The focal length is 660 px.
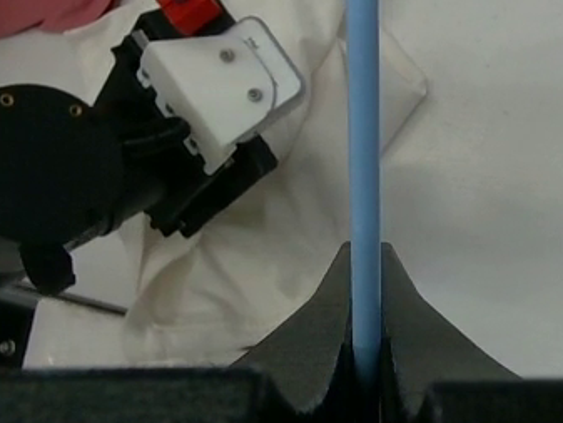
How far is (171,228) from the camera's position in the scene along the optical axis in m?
0.382

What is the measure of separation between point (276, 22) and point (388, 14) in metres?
0.086

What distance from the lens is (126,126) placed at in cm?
32.4

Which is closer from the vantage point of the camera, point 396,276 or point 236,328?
point 396,276

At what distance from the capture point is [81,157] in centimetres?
25.7

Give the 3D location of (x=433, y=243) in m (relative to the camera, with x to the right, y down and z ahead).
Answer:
(0.100, 0.021, 0.425)

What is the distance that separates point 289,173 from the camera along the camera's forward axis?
45.3 cm

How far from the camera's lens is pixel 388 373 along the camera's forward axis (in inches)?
3.23

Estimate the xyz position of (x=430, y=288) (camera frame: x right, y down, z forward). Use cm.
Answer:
(9.6, 5.0, 42.1)

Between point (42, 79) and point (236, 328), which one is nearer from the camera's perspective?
point (236, 328)

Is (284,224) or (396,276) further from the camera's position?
(284,224)

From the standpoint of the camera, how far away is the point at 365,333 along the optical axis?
9.3cm

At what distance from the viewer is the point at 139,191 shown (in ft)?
1.032

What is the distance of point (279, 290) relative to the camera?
0.482m

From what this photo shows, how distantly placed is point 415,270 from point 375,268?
342mm

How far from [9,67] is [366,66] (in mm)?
705

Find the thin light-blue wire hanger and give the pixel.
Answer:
[360,4]

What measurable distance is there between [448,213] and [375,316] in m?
0.340
